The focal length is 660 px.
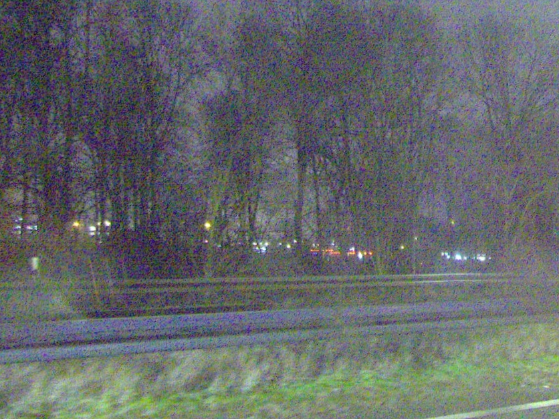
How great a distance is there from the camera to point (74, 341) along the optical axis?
223 inches

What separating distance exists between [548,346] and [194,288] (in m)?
13.5

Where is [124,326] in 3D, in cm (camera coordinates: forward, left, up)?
(585, 128, -95)

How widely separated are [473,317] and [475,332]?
626 mm

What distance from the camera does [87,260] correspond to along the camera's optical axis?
19269mm

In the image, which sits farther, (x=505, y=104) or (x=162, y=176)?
(x=162, y=176)

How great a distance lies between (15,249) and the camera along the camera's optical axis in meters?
18.4

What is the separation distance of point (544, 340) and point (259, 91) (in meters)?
18.2

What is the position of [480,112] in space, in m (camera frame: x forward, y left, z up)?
(23.67, -7.42, 3.48)

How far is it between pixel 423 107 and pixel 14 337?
68.4ft

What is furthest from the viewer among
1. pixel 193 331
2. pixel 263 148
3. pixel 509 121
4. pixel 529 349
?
pixel 509 121

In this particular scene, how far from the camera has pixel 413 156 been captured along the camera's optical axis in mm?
24316

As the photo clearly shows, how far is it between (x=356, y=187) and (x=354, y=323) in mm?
16959

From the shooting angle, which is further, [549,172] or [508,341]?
[549,172]

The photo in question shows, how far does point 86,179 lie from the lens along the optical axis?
29.5 metres

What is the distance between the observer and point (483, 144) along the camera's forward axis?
2331 cm

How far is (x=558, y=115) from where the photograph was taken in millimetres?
23096

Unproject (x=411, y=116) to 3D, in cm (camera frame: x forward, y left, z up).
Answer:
(2278, -463, 315)

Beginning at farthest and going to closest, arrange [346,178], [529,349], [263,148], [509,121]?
[346,178]
[509,121]
[263,148]
[529,349]

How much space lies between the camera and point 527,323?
7761 millimetres

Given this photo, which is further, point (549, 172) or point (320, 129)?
point (320, 129)

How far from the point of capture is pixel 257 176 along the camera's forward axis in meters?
23.7

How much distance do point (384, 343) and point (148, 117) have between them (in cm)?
4267
